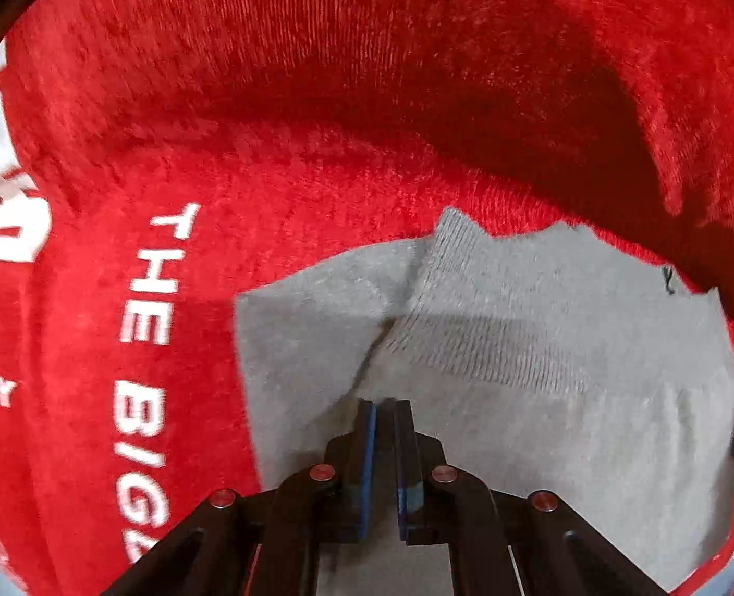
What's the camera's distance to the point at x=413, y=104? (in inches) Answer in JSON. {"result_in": 5.0}
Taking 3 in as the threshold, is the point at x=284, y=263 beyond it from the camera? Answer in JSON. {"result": true}
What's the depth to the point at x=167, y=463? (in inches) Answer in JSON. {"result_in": 5.0}
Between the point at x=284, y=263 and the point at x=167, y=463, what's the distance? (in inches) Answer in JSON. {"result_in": 4.9}
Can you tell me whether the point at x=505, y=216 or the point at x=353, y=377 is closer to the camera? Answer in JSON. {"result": "point at x=353, y=377"}
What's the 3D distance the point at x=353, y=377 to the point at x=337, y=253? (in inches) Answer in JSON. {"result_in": 2.6}
